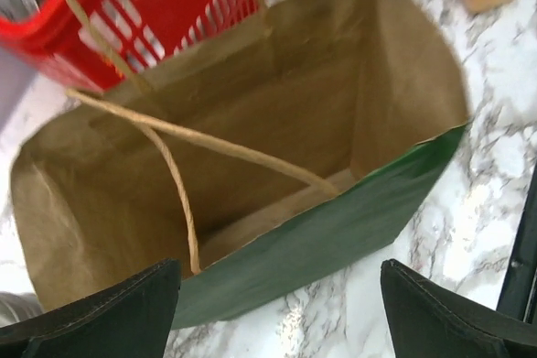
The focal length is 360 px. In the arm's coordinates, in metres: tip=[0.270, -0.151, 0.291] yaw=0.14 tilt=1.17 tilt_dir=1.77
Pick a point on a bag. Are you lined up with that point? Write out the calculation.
Bag: at (327, 87)
Spot straight below the gripper: (326, 310)
Error right in the image ~ 0.019 m
Error up in the image ~ 0.148 m
Image right, in the arm's axes = (cos(yaw), sin(yaw)) = (cos(0.14), sin(0.14)) = (0.990, 0.140)
Image up, in the arm's axes = (-sin(yaw), cos(yaw)) = (-0.140, 0.990)
Move = error right * image right + error up * image up = 0.019 * (0.990, 0.140) + 0.148 * (-0.140, 0.990) = (-0.002, 0.149) m
New position = tip + move = (0.270, -0.151) + (-0.002, 0.149) = (0.268, -0.002) m
Distance to move = sqrt((-0.002)**2 + 0.149**2) = 0.149 m
Lined up (within 0.02 m)? 0.149 >= 0.02, so no
